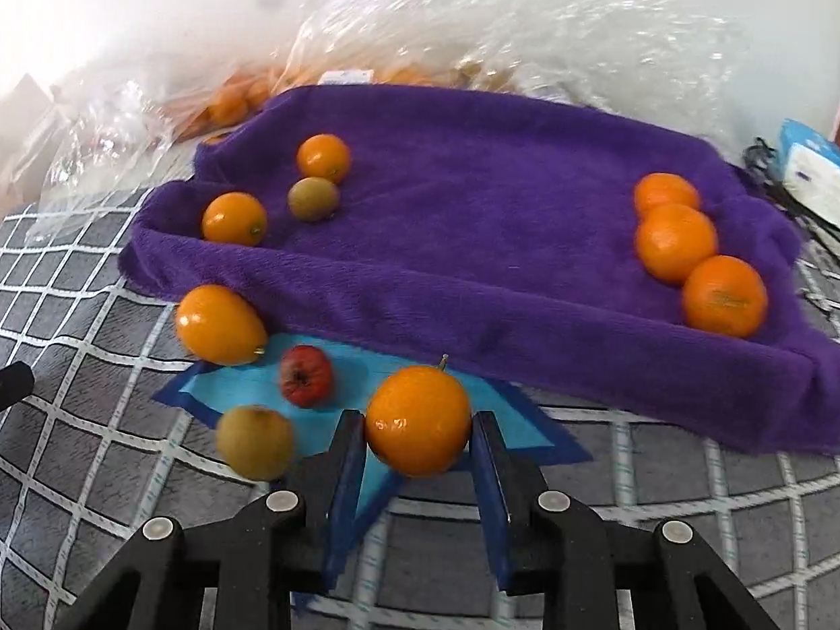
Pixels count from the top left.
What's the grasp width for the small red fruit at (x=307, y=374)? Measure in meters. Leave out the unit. 0.020
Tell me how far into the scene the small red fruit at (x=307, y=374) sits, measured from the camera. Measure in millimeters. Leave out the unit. 143
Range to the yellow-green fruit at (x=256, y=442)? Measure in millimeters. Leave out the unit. 123
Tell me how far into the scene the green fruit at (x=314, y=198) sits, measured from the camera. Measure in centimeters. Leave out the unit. 20.8
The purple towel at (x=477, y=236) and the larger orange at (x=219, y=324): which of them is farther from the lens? purple towel
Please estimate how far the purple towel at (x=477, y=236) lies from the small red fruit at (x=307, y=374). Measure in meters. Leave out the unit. 0.112
